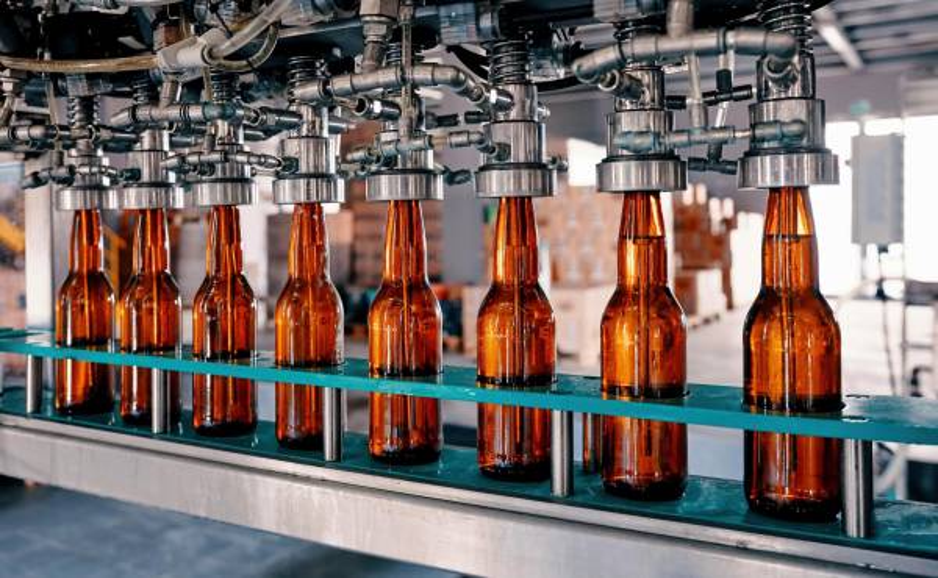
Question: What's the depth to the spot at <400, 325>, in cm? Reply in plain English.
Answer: In this image, the depth of the spot at <400, 325> is roughly 94.5 centimeters.

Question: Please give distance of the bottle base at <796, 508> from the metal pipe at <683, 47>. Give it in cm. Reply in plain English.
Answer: The Euclidean distance from the bottle base at <796, 508> to the metal pipe at <683, 47> measures 30.3 centimeters.

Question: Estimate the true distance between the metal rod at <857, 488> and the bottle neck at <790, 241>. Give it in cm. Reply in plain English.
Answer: The straight-line distance between the metal rod at <857, 488> and the bottle neck at <790, 241> is 16.4 centimeters.

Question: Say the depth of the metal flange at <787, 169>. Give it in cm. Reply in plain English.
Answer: From where the picture was taken, the metal flange at <787, 169> is about 78.7 centimeters away.

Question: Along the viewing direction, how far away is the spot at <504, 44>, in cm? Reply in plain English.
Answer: Looking through the camera, the spot at <504, 44> is about 90.0 centimeters away.

